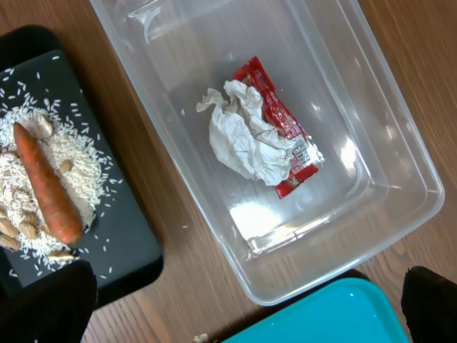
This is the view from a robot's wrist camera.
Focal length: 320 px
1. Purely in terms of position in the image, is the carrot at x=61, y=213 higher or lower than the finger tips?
higher
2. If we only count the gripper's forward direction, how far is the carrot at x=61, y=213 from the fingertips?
approx. 7.5 in
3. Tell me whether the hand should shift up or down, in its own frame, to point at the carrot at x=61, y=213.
down
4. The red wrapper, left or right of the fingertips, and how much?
2.1 in to the right
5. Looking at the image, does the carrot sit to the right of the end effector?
no
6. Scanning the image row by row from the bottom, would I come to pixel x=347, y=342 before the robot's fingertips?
yes
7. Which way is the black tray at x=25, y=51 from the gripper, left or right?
left
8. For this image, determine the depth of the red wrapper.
approx. 12.1 in
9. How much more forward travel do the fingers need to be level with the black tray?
approx. 10.5 in
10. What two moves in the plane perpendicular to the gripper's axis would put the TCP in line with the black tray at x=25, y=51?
8.9 in to the left and 1.3 in up
